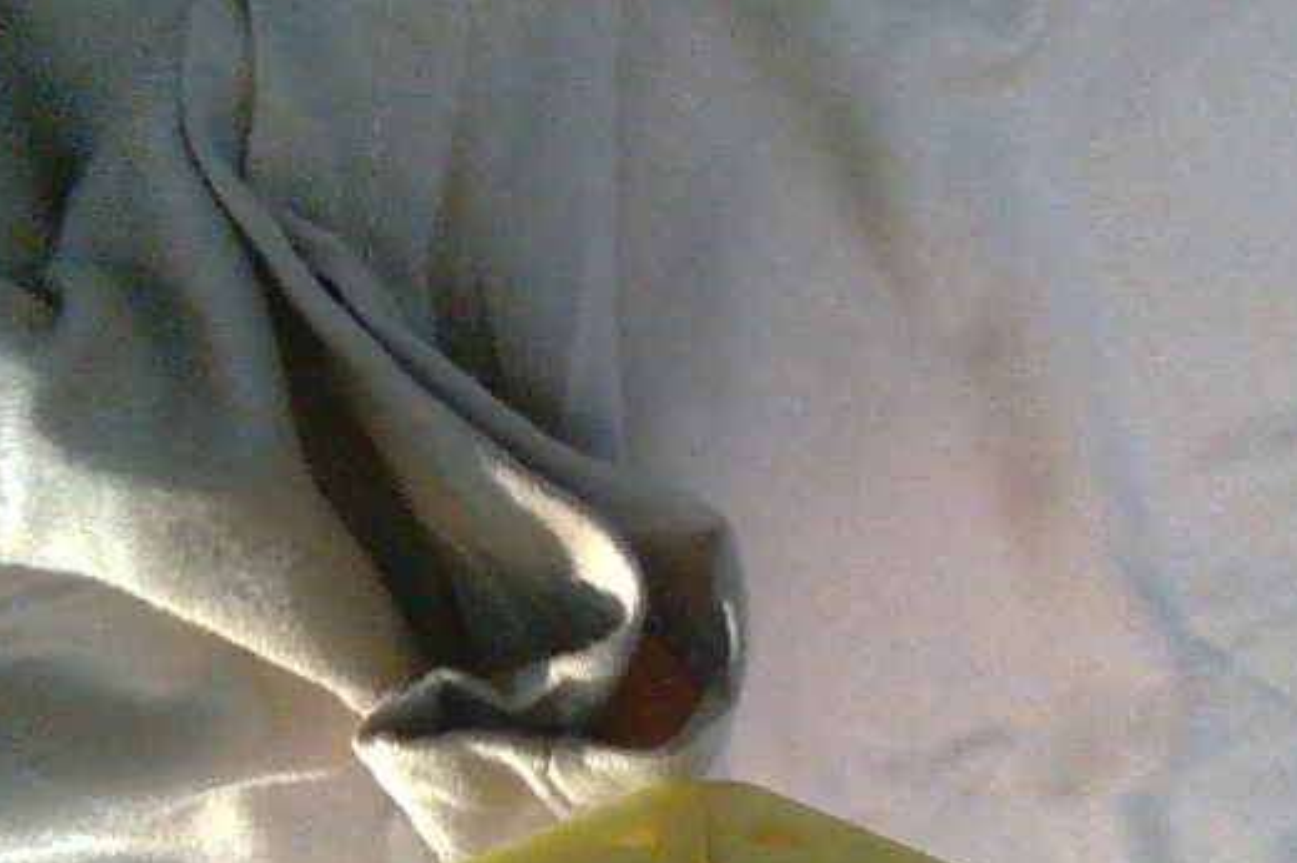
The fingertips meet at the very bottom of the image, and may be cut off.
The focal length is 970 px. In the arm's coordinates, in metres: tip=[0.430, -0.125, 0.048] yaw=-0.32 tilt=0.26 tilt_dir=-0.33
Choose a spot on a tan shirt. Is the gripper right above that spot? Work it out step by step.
Tan shirt: pixel (1016, 377)
Spot straight below the gripper: (668, 727)
Gap right in the picture ≈ 0.048 m
Gap up in the picture ≈ 0.029 m
Picture right, in the arm's axes = (cos(yaw), sin(yaw)) = (cos(-0.32), sin(-0.32)) = (0.949, -0.315)
Picture up, in the arm's axes = (-sin(yaw), cos(yaw)) = (0.315, 0.949)
Move = gap right × picture right + gap up × picture up = 0.048 × (0.949, -0.315) + 0.029 × (0.315, 0.949) = (0.055, 0.012) m
Goal = tip + move = (0.430, -0.125) + (0.055, 0.012) = (0.485, -0.113) m
Distance to move = √(0.055² + 0.012²) = 0.056 m
Lined up (within 0.02 m)? 0.056 ≥ 0.02, so no
